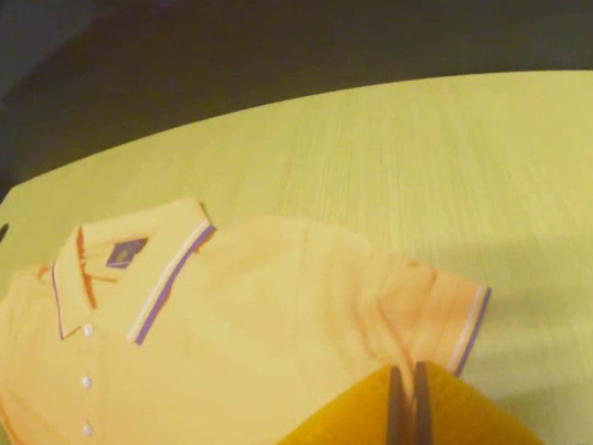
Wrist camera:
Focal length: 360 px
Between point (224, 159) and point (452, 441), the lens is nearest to point (452, 441).
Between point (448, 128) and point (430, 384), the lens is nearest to point (430, 384).
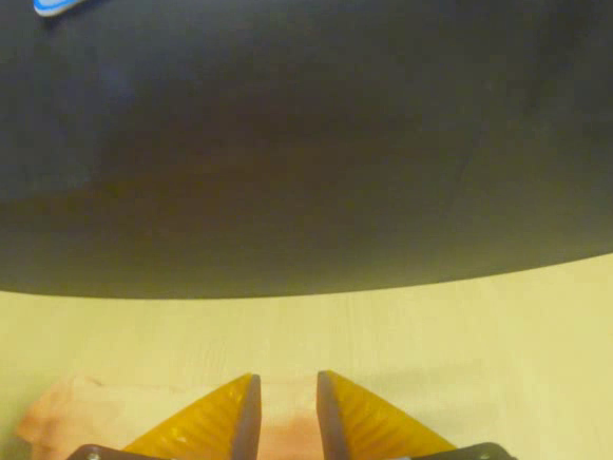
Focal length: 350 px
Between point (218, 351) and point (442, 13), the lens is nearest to point (442, 13).
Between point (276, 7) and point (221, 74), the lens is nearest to point (276, 7).
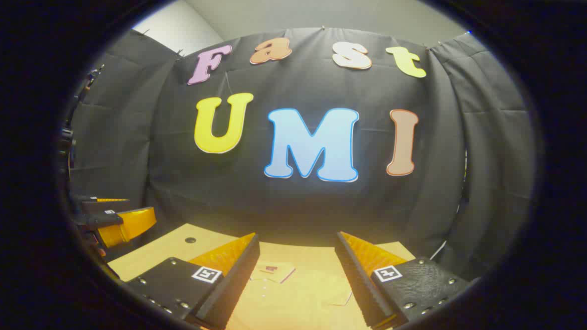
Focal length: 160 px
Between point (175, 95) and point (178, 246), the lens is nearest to point (178, 246).
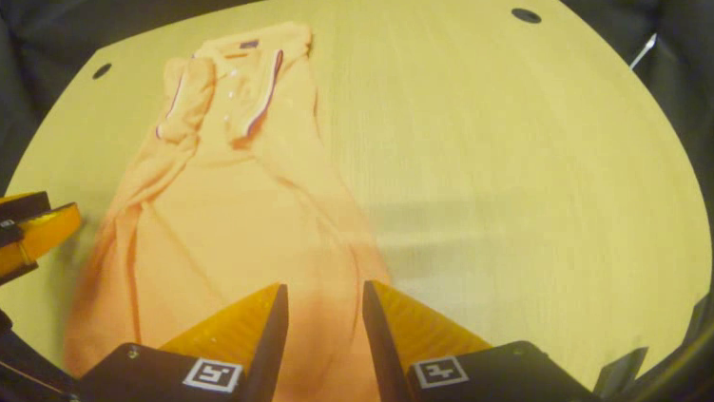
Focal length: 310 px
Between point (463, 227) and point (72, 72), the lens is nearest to point (463, 227).
